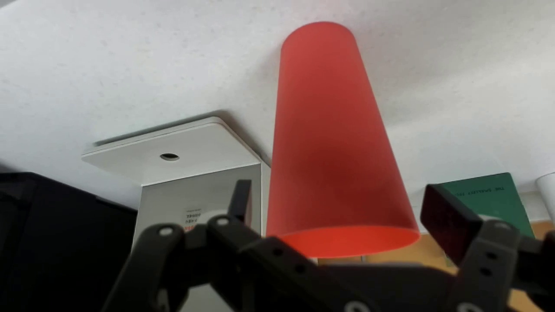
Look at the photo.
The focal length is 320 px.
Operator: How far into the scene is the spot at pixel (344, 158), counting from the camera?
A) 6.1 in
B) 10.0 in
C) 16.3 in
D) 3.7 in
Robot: A)
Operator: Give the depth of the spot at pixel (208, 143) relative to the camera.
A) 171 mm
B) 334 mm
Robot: B)
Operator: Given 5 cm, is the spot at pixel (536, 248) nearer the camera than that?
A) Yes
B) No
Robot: B)
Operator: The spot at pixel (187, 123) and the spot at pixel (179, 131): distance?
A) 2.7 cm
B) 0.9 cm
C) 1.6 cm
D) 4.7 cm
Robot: A)
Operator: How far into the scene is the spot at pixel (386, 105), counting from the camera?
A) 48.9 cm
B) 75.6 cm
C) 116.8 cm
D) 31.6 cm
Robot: D)
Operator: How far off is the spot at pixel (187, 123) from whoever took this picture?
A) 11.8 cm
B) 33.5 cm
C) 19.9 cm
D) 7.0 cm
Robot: B)
